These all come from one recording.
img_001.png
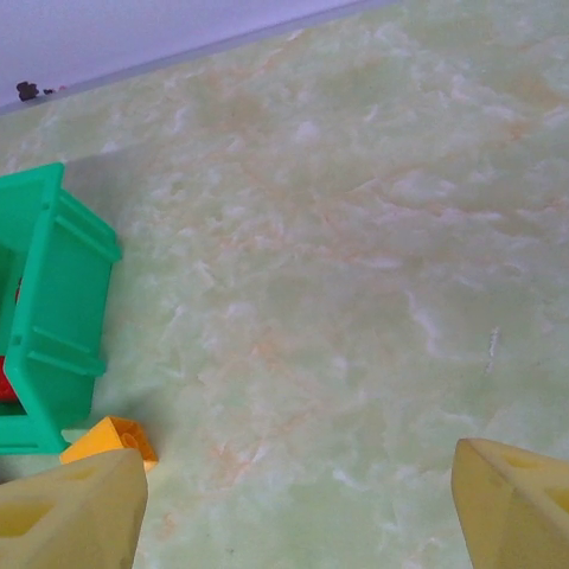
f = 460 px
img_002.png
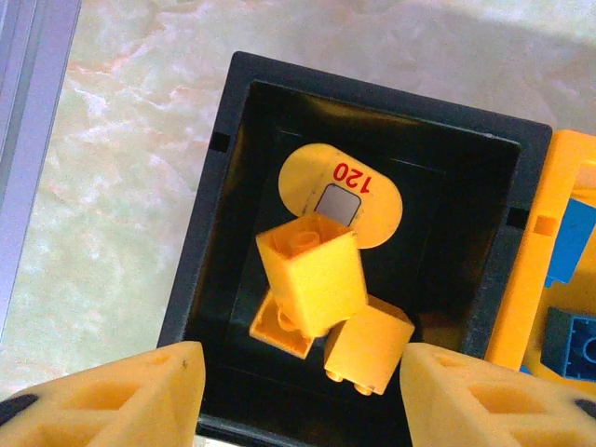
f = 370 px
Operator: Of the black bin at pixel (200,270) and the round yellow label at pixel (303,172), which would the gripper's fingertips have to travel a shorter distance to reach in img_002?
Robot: the black bin
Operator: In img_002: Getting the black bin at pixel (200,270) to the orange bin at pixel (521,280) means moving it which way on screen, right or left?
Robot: right
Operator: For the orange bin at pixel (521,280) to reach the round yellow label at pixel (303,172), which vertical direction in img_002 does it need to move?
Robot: up
